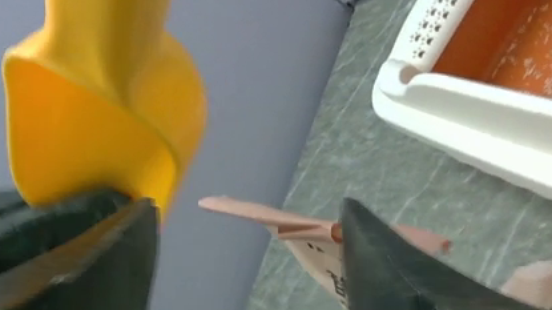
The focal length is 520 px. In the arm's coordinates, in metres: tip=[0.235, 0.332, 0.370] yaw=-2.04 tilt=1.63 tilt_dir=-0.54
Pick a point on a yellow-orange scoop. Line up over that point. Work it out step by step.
Yellow-orange scoop: pixel (104, 92)
Going straight down, the gripper lands: below the picture
Offset right in the picture ≈ -0.004 m
Offset up in the picture ≈ 0.021 m
Picture right, in the arm's axes = (cos(yaw), sin(yaw)) = (cos(-2.04), sin(-2.04)) = (-0.452, -0.892)
Picture up, in the arm's axes = (-sin(yaw), cos(yaw)) = (0.892, -0.452)
Move = offset right × picture right + offset up × picture up = -0.004 × (-0.452, -0.892) + 0.021 × (0.892, -0.452) = (0.021, -0.006) m
New position = tip + move = (0.235, 0.332) + (0.021, -0.006) = (0.256, 0.326) m
Distance to move = √(0.021² + (-0.006)²) = 0.022 m
Lined up to begin with (within 0.02 m)? 0.022 ≥ 0.02, so no
